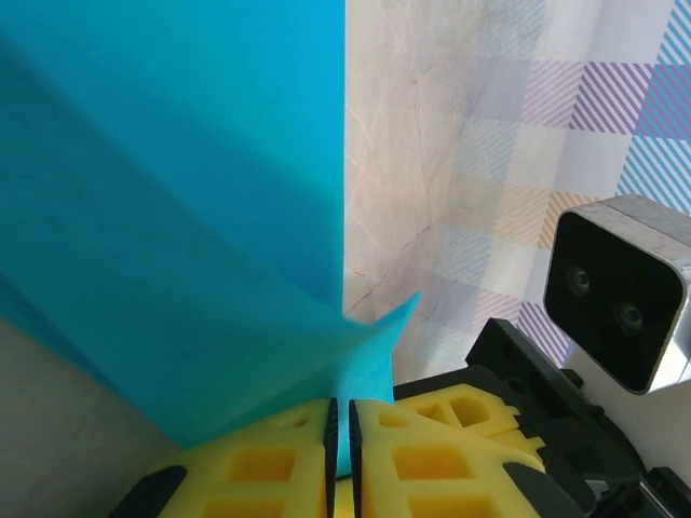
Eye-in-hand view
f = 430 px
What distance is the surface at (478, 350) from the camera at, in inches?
approximately 6.6 in
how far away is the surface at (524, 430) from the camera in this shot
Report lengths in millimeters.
approximately 123 mm
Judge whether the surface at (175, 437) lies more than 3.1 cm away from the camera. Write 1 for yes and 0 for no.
1
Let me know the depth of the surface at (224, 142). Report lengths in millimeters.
approximately 63 mm
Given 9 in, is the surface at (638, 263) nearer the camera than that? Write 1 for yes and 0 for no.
1
